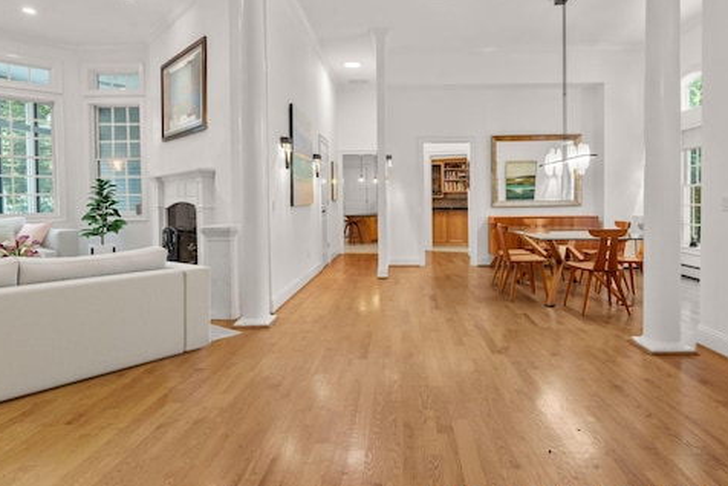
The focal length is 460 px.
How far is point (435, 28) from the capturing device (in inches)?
263

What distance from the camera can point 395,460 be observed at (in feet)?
6.99

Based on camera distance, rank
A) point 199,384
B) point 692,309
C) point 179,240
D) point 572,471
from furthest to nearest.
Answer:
1. point 179,240
2. point 692,309
3. point 199,384
4. point 572,471

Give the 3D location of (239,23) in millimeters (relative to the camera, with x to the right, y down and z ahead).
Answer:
(-1250, -2230, 4600)

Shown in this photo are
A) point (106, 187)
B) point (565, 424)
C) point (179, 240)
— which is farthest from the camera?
point (106, 187)

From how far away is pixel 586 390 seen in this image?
9.20 feet

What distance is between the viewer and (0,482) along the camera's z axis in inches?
82.6

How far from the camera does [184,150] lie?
18.9 ft

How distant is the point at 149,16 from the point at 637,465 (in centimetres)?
697

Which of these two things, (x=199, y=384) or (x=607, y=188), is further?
(x=607, y=188)

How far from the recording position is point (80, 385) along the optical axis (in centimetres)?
314

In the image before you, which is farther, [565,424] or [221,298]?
[221,298]

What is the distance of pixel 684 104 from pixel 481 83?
327cm

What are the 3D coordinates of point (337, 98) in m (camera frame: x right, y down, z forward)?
(-0.56, -3.18, 9.92)

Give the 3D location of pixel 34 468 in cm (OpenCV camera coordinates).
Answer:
(-143, 97, 219)

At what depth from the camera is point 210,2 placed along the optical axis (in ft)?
16.9

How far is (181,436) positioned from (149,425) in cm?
24

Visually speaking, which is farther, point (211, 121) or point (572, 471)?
point (211, 121)

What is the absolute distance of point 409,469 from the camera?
2052 millimetres

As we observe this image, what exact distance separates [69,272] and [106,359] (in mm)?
632

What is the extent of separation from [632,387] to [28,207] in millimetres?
8417

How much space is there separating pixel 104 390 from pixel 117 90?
614 cm

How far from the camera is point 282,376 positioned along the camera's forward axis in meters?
3.21
